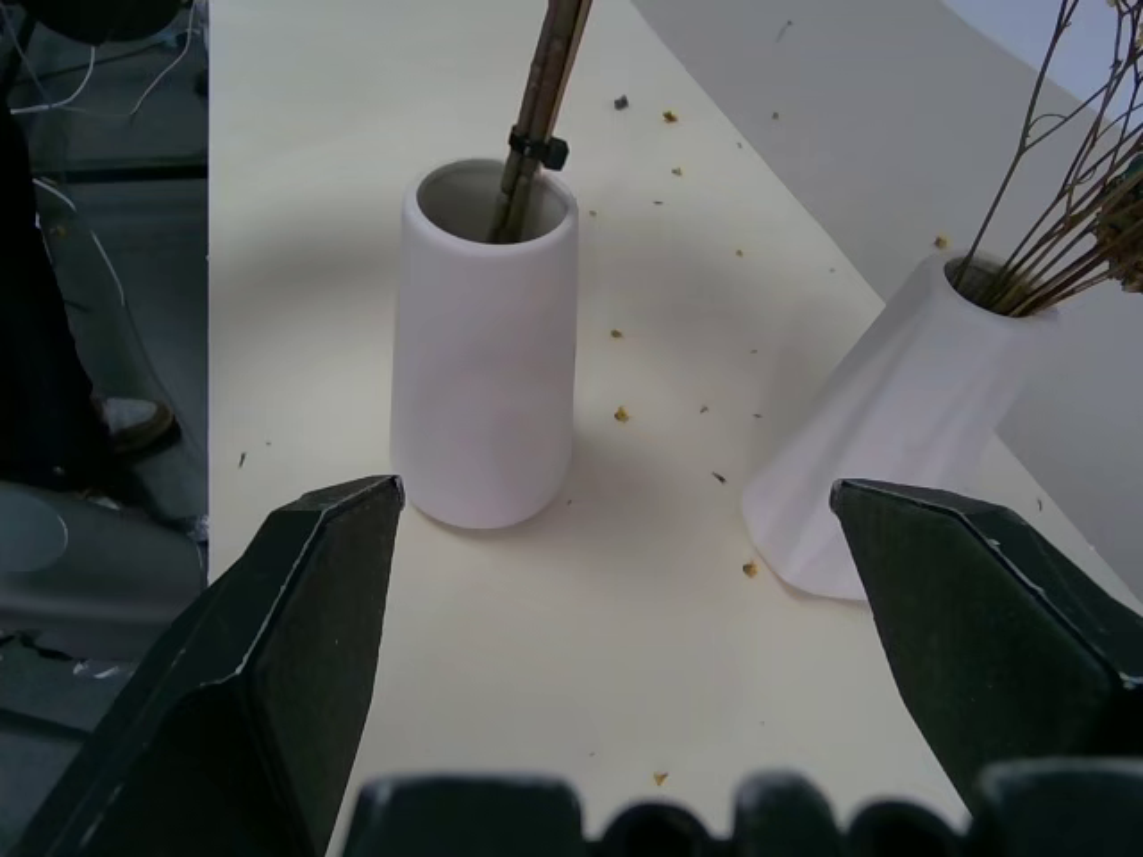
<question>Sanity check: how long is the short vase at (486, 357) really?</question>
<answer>6 inches</answer>
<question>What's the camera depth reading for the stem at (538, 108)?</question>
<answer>8 inches</answer>
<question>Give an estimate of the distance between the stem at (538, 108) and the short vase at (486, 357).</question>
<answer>3 inches</answer>
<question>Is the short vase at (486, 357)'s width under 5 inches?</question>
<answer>yes</answer>
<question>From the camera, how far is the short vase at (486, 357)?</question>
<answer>9 inches</answer>
